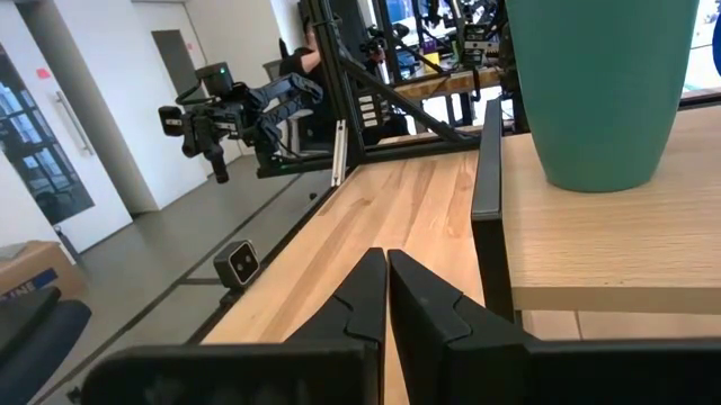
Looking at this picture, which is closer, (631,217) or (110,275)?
(631,217)

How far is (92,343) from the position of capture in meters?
1.964

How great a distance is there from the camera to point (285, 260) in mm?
514

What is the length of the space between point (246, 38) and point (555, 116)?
14.974 ft

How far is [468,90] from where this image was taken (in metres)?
1.735

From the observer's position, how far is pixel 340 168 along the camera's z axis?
763mm

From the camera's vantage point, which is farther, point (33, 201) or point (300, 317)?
point (33, 201)

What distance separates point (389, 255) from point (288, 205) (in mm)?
3003

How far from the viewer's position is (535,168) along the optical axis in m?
0.237

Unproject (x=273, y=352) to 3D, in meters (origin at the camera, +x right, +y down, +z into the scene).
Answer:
(-0.008, 0.014, 0.035)

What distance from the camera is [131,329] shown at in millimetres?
1993

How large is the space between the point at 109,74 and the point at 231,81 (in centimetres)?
346.6

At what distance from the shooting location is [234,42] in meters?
4.181

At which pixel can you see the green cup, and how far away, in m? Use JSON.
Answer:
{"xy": [603, 90], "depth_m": 0.161}

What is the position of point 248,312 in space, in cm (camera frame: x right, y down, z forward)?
(-12.7, 12.6, 42.4)

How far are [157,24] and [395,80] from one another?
326.0 cm

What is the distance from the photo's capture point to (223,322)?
0.417 meters

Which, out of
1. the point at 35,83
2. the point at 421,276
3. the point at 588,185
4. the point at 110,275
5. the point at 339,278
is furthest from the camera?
the point at 35,83
